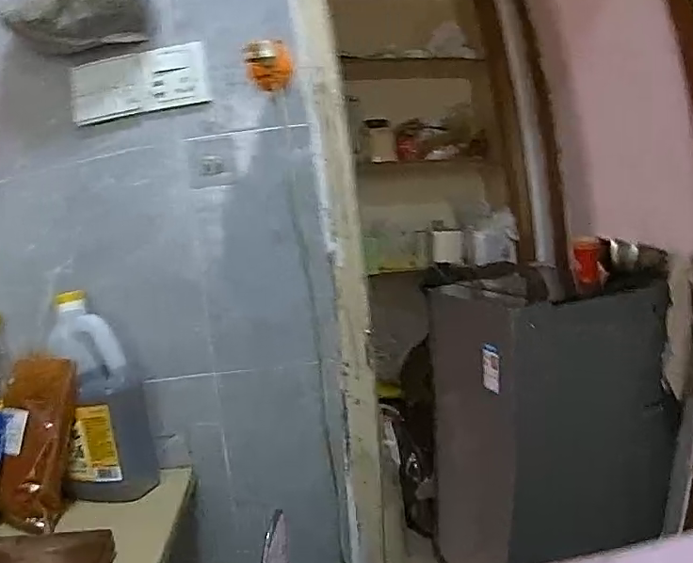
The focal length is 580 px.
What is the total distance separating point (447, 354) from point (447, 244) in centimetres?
62.9

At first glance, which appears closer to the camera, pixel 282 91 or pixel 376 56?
pixel 282 91

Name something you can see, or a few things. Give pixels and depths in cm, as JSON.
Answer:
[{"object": "fridge", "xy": [552, 418], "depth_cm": 115.3}]

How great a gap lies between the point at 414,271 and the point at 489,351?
803 millimetres

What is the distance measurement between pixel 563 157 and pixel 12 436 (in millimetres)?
1779

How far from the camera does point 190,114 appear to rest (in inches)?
27.03

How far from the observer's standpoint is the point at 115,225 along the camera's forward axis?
681 millimetres

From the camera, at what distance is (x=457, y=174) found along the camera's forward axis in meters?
2.146

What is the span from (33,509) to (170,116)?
19.53 inches

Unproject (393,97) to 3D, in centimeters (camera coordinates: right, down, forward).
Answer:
(18.9, -69.7, 210.4)

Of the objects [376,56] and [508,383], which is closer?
[508,383]

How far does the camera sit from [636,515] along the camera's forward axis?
1.223 meters

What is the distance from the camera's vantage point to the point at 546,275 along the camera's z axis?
152.5cm

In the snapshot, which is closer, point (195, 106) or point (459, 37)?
point (195, 106)

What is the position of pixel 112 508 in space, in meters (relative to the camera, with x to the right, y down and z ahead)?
(-0.266, 0.253, 0.584)

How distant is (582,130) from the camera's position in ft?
5.475

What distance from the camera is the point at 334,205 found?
0.729m

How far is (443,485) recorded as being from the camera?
1559mm
